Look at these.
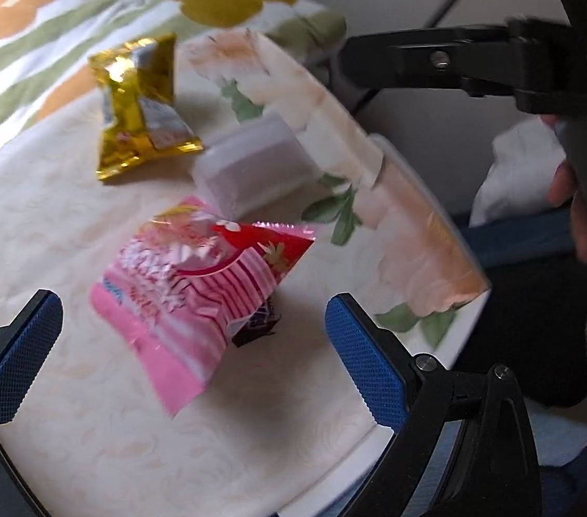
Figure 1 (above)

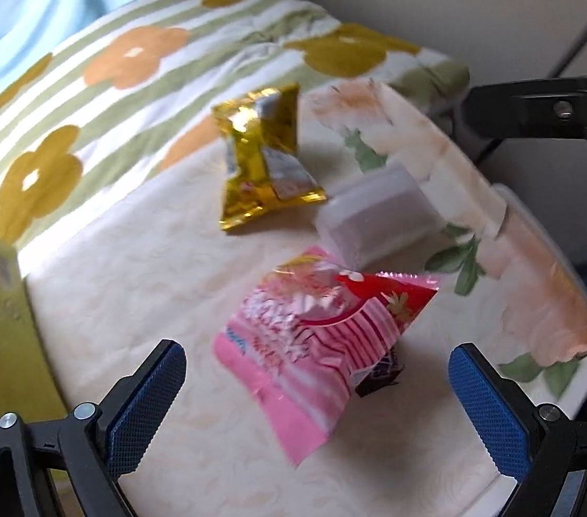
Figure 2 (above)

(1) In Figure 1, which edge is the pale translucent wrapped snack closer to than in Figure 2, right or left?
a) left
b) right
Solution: a
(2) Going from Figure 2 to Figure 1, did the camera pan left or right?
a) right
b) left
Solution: a
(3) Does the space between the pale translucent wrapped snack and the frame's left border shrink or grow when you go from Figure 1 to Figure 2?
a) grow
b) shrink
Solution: a
